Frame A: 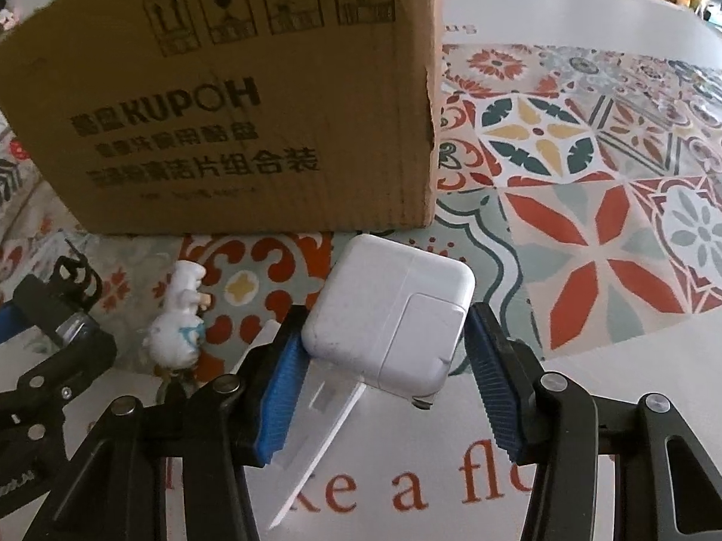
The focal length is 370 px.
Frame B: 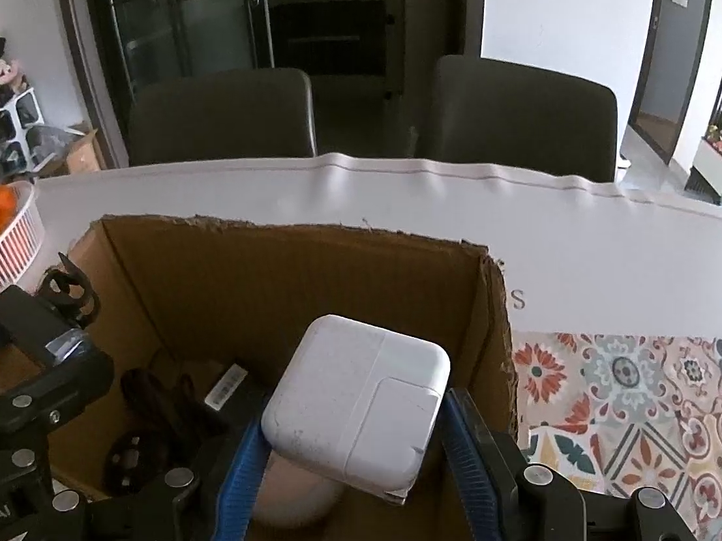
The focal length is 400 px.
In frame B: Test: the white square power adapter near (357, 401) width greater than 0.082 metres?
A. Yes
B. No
B.
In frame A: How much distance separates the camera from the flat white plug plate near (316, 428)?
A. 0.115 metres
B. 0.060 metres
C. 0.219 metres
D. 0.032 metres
A.
